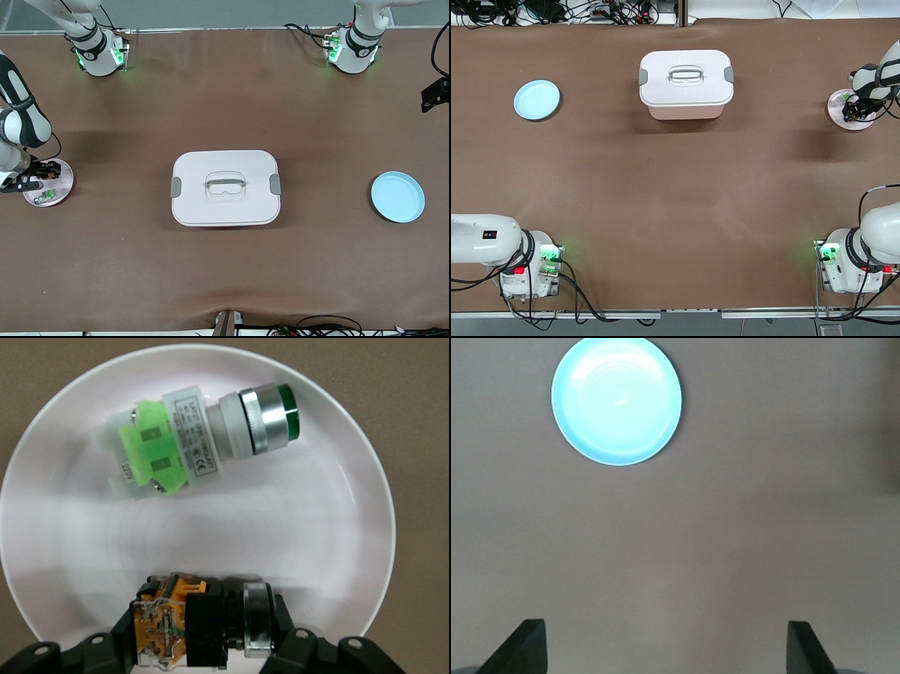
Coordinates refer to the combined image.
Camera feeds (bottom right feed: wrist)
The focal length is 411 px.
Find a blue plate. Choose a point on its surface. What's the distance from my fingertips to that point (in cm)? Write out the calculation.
Where the fingertips would meet: pixel (666, 644), depth ~ 16.4 cm
Blue plate: pixel (616, 398), depth ~ 58.3 cm
Ahead = object depth - fingertip depth = 58.3 - 16.4 = 41.9 cm
Right of the fingertips ~ -9.7 cm
Down from the fingertips ~ -19.1 cm
Total distance = sqrt(ahead**2 + right**2 + down**2) = sqrt(41.9**2 + (-9.7)**2 + (-19.1)**2) = 47.1 cm
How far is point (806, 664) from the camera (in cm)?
12.3
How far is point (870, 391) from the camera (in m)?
0.567
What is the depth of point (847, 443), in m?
0.586
